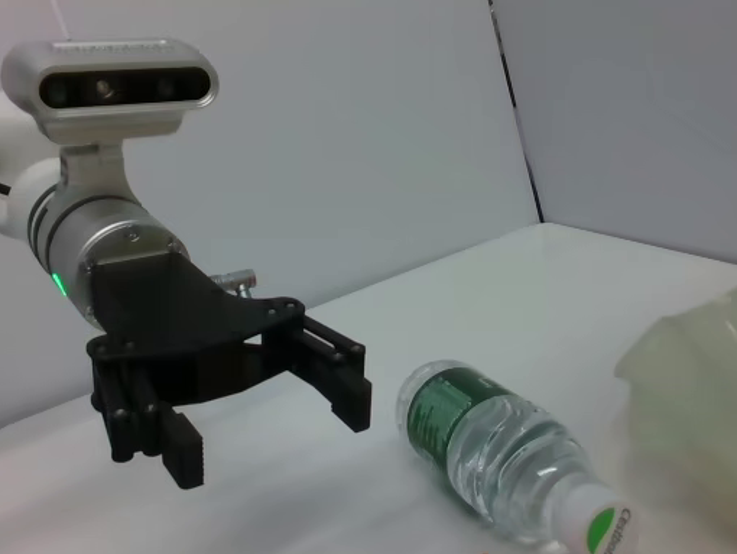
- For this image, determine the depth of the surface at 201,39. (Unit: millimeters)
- ~810mm.
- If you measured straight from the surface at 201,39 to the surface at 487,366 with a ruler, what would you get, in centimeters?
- ~41.1cm.
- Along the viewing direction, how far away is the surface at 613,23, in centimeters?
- ~71.3cm.
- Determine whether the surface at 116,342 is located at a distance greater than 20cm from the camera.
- Yep.
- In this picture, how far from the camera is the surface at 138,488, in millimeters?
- ~615mm.
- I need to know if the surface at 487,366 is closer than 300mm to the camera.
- Nope.
